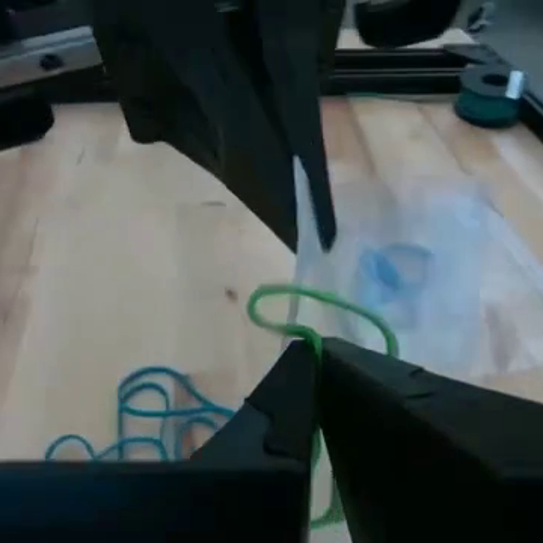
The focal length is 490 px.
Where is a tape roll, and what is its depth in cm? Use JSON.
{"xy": [492, 83], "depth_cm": 49.1}
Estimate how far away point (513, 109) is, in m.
0.474
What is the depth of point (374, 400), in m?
0.072
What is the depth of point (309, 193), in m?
0.119
